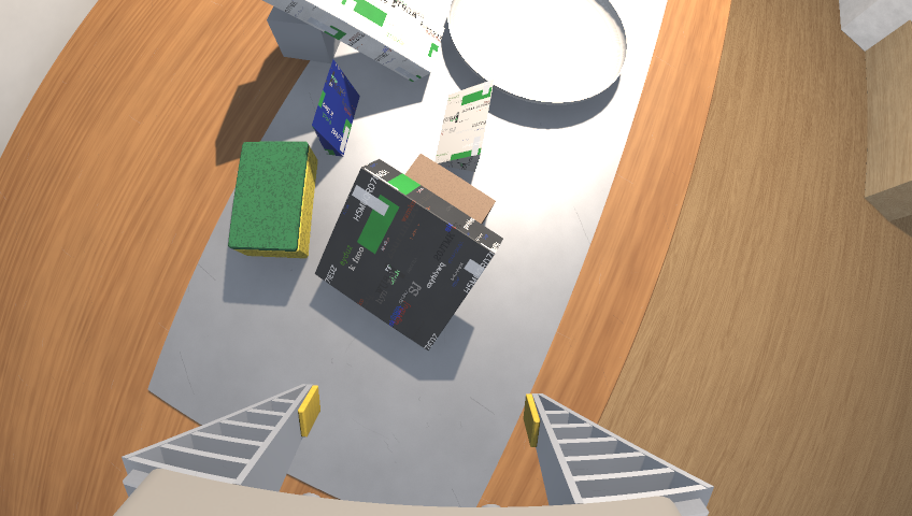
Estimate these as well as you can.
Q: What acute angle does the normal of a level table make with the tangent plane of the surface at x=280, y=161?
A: about 90°
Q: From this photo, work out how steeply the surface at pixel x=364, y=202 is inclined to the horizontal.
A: about 38°
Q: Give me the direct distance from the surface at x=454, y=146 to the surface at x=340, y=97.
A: about 10.2 centimetres
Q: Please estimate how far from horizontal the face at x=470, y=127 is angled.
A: about 49°
